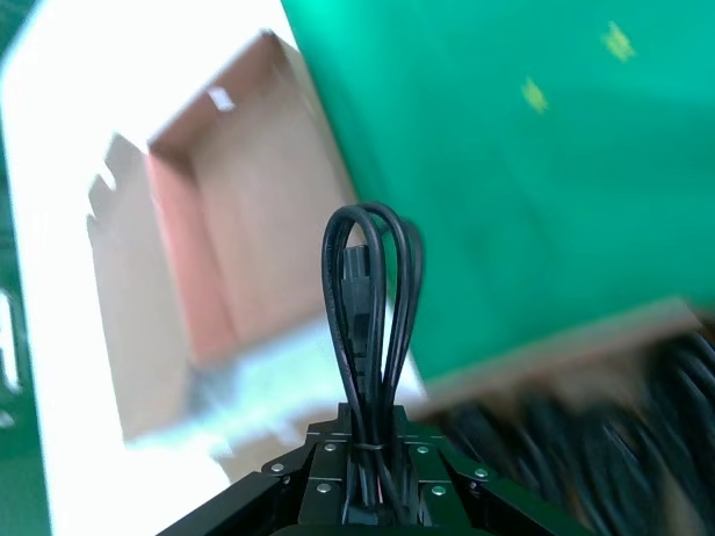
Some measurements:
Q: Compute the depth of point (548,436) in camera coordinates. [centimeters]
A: Its depth is about 27.8 cm.
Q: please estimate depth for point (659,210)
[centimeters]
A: Roughly 27.3 cm.
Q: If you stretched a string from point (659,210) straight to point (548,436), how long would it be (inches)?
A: I'd say 6.0 in.
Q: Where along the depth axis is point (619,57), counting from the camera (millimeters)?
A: I'd estimate 293 mm.
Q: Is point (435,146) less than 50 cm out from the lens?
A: yes
